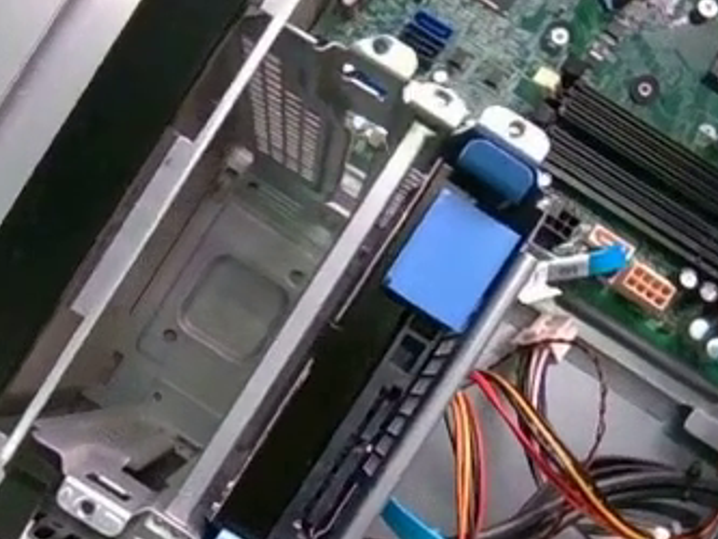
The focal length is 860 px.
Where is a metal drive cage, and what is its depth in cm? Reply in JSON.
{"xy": [205, 289], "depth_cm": 34.9}
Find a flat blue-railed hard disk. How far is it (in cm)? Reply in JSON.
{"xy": [343, 427], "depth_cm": 19.9}
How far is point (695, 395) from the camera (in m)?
0.340
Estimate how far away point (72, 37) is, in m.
0.355
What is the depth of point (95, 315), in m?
0.186
